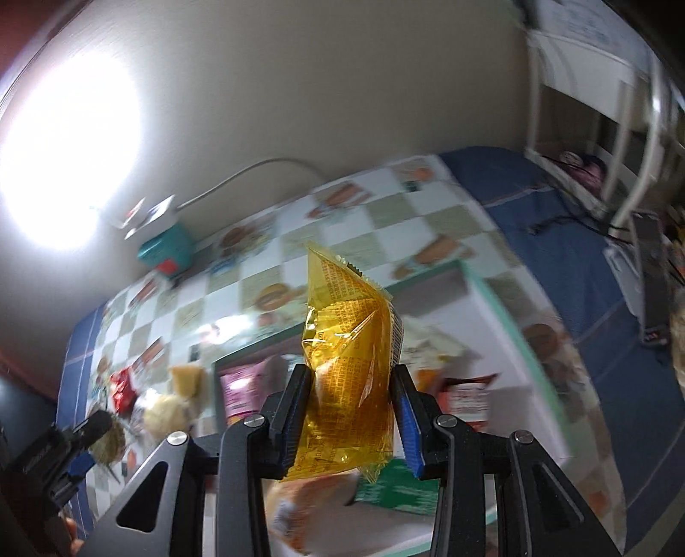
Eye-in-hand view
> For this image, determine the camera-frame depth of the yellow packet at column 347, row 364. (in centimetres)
The camera is 10.3 cm from the yellow packet at column 347, row 364.
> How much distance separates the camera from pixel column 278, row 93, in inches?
Pixel column 278, row 93 sits about 11.3 in away.
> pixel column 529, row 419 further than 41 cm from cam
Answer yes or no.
no
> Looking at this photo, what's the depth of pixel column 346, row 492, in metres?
0.187 m or so.
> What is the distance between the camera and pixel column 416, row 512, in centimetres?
14.5 cm, roughly.
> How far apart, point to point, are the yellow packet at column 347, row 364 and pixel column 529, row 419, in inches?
roughly 7.8 in
